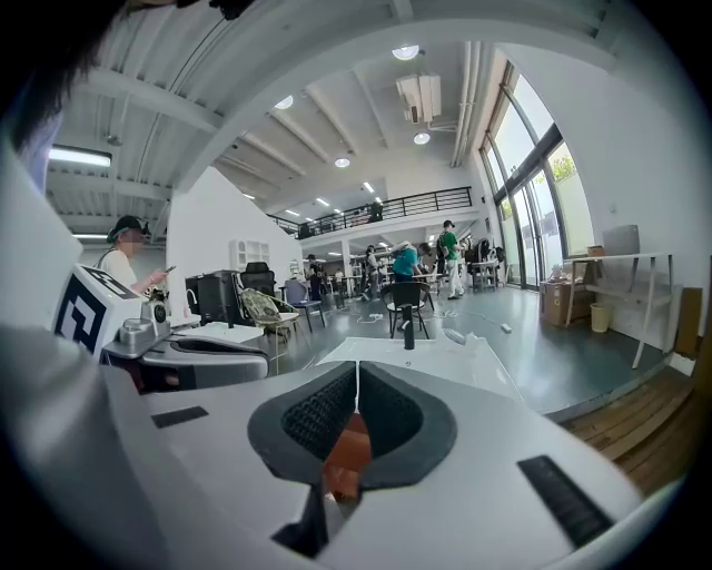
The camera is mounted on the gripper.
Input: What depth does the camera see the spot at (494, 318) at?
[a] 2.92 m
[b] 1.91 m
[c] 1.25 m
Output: [b] 1.91 m
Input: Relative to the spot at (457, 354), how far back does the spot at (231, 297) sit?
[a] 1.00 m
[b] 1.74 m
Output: [b] 1.74 m
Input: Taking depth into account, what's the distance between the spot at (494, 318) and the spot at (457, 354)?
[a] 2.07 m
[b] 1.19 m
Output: [a] 2.07 m
